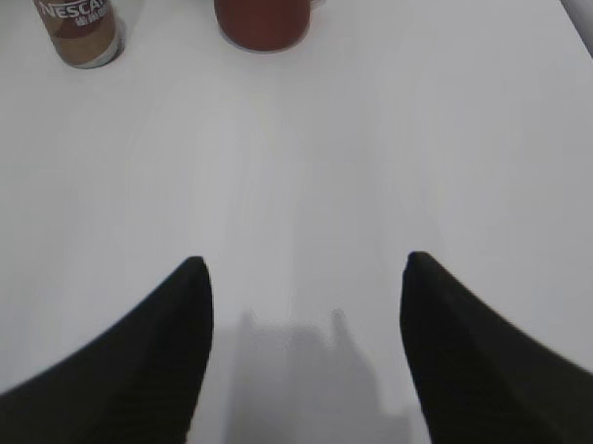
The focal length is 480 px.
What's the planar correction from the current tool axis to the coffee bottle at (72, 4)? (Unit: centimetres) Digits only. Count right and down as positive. [-15.4, -5.4]
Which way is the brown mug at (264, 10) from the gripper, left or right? left
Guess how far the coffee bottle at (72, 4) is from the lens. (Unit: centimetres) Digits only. 32.5
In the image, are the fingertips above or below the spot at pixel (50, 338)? above
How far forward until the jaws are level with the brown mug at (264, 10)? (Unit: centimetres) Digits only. 27.8
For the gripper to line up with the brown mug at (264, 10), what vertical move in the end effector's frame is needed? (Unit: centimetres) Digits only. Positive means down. -4.9
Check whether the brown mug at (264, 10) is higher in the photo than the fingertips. yes
